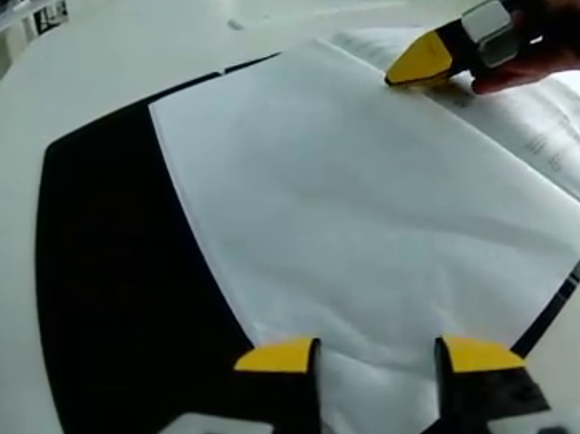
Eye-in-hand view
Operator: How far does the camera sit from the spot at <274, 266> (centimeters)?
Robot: 15.6 centimeters.
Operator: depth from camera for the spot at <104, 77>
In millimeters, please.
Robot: 334 millimeters.
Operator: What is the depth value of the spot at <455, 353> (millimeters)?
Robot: 91 millimeters.
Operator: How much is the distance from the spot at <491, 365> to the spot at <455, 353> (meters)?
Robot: 0.013 meters.
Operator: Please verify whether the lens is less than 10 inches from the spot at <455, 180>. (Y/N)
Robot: Y.
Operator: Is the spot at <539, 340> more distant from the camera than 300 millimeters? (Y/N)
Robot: N.
